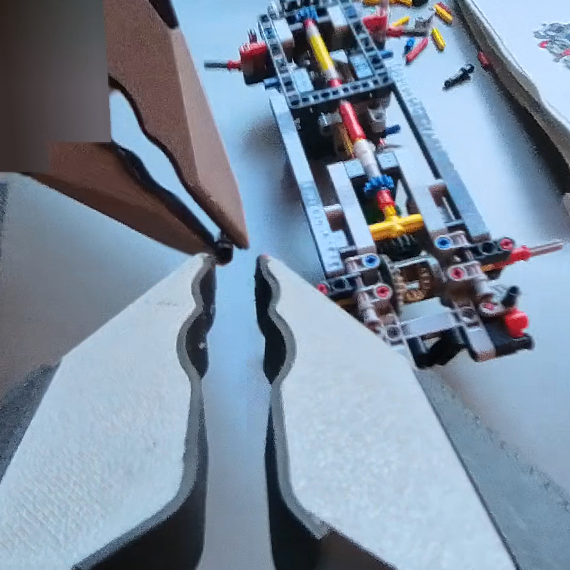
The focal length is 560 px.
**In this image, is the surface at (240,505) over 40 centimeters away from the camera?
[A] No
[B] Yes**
[A] No

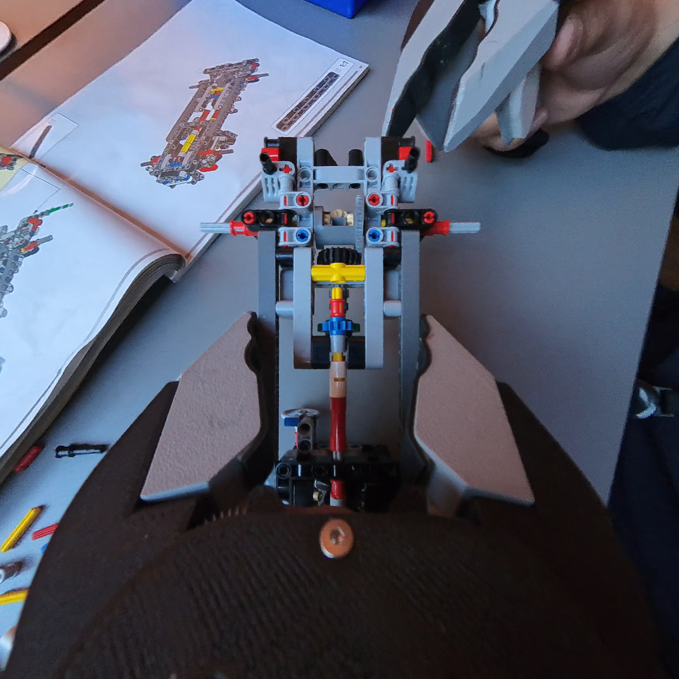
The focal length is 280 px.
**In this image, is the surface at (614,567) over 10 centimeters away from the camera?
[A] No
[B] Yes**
[A] No

